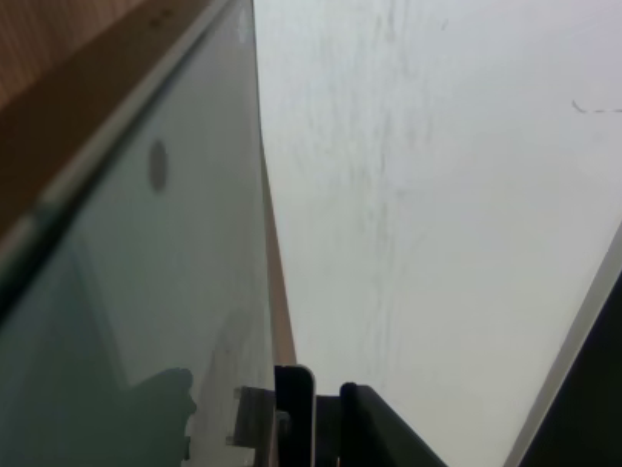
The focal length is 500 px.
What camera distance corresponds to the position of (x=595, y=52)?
0.371 m

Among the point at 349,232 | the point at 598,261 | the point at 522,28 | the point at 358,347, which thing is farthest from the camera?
the point at 358,347

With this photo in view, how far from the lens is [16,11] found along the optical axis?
0.858 ft

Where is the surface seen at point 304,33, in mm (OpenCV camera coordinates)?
(-6, -178, 444)

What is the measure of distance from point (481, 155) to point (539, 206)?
73 mm

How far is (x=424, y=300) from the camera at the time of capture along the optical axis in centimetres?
61.7

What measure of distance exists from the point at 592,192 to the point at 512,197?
63 millimetres

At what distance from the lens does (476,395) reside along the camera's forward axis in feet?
2.321

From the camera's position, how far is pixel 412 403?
2.579 ft

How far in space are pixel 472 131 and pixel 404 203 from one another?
10.9cm

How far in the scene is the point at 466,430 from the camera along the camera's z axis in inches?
30.74

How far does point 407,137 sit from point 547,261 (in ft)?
0.616

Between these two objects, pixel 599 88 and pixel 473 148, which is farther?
pixel 473 148

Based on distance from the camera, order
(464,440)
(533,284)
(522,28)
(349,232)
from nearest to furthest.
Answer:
(522,28)
(533,284)
(349,232)
(464,440)

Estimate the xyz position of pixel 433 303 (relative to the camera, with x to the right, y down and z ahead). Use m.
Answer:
(0.146, 0.084, 0.615)

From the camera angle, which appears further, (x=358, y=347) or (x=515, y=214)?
(x=358, y=347)

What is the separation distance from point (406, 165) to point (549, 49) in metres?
0.158

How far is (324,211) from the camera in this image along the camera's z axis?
22.93 inches

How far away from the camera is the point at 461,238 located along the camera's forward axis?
53.2 cm

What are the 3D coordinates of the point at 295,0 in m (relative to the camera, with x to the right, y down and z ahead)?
(-0.014, -0.200, 0.428)

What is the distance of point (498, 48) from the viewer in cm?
39.3

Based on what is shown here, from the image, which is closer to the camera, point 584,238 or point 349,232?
point 584,238

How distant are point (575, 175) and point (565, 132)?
1.68 inches
